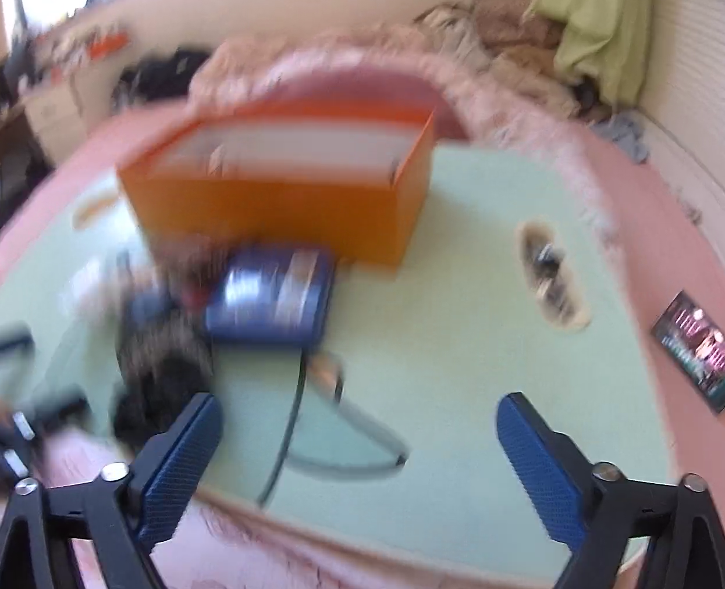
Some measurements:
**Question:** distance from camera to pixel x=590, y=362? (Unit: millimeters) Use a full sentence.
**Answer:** The distance between the lens and pixel x=590, y=362 is 169 millimetres.

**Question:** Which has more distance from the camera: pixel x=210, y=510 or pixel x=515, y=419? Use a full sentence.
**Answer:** Of pixel x=515, y=419 and pixel x=210, y=510, the more distant from the viewpoint is pixel x=210, y=510.

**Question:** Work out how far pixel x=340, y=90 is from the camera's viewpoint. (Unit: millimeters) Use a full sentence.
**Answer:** The distance between the lens and pixel x=340, y=90 is 392 millimetres.

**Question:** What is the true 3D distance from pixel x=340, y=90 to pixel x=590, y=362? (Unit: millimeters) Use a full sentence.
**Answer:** Going straight from pixel x=340, y=90 to pixel x=590, y=362 covers 397 millimetres.

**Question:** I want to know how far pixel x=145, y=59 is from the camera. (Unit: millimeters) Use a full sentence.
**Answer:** From the lens, pixel x=145, y=59 is about 1066 millimetres away.

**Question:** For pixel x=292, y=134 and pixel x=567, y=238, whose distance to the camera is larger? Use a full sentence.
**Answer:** Comparing pixel x=567, y=238 and pixel x=292, y=134, the more distant object is pixel x=292, y=134.

